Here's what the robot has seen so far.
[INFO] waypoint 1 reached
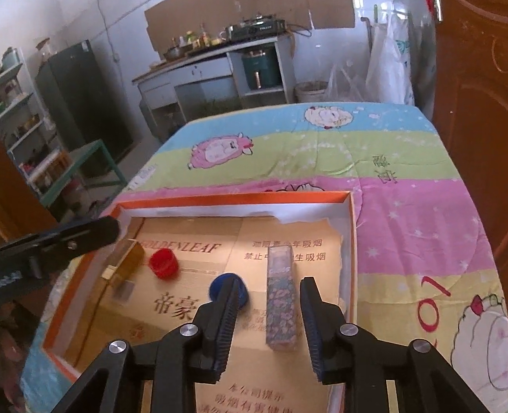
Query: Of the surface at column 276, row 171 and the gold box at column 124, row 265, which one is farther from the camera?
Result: the surface at column 276, row 171
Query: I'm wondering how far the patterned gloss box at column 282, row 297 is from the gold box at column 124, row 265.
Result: 183 mm
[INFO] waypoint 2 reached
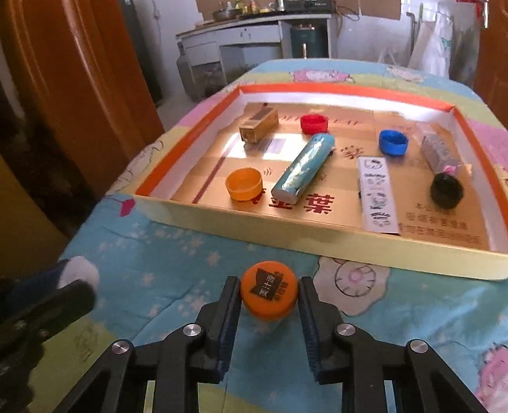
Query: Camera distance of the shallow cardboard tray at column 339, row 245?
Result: 135 mm
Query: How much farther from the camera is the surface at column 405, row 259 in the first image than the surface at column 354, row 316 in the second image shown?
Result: 57 mm
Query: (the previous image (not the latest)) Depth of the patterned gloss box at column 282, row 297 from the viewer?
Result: 159 mm
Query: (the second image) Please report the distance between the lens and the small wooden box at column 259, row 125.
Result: 244 mm
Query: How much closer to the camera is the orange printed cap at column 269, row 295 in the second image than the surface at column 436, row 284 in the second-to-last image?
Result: 37 mm
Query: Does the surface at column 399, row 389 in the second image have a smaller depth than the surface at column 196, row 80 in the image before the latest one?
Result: yes
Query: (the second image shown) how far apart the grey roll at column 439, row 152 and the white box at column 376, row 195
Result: 85 mm
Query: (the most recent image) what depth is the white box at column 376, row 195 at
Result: 157 mm
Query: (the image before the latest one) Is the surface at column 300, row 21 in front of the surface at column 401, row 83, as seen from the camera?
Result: no
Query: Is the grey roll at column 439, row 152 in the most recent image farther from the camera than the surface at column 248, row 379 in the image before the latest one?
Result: yes
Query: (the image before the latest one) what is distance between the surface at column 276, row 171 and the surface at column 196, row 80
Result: 1565 mm
